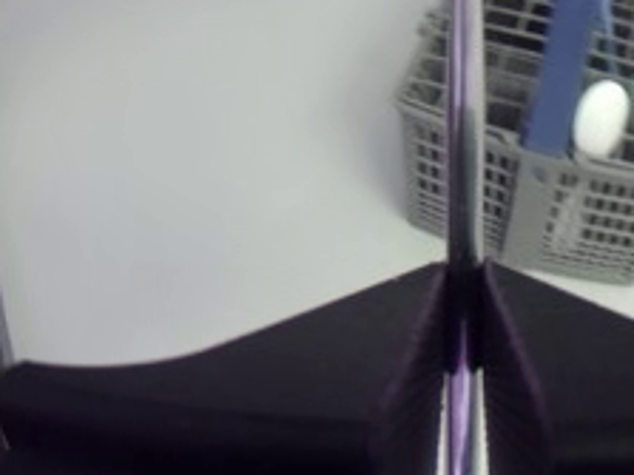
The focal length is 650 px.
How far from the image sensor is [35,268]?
0.420m

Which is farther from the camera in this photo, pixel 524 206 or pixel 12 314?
pixel 12 314

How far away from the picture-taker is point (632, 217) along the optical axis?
290 mm

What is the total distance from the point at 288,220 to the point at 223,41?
0.588 ft

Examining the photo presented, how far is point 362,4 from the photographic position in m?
0.500

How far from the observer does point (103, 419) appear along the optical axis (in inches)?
1.78

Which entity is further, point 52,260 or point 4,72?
point 4,72

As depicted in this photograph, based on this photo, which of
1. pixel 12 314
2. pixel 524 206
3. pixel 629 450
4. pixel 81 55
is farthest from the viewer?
pixel 81 55

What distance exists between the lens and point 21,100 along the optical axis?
50.2cm

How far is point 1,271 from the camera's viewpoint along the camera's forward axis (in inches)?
16.65

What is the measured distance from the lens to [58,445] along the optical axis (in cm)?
4.7

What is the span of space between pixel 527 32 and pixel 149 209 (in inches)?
10.56

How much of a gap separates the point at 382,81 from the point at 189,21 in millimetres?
183

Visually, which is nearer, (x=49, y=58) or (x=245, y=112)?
(x=245, y=112)

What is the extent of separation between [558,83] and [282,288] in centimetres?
21.2

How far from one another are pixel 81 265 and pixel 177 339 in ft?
0.297

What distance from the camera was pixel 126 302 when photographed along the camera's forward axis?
15.69 inches

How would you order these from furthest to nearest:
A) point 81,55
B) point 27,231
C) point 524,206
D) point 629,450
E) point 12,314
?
point 81,55 > point 27,231 > point 12,314 > point 524,206 > point 629,450

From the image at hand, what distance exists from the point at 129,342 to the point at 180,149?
0.472ft

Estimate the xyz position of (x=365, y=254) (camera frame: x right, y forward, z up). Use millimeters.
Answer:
(29, 391, -10)

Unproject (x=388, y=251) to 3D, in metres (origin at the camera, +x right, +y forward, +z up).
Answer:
(0.043, 0.391, -0.009)

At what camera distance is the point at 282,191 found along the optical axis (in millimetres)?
422

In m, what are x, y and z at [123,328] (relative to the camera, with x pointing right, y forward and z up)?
(-0.121, 0.390, -0.059)
